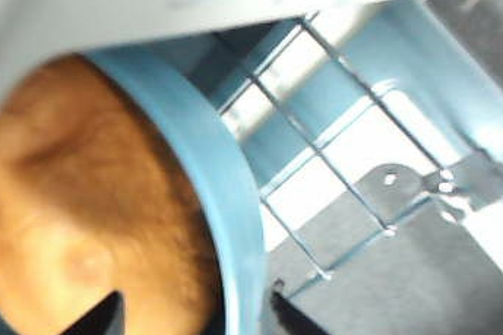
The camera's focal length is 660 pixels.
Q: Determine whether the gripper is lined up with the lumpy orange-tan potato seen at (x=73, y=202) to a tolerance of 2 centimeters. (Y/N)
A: N
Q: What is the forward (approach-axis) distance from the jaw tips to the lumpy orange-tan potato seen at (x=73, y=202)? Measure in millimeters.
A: 23 millimeters
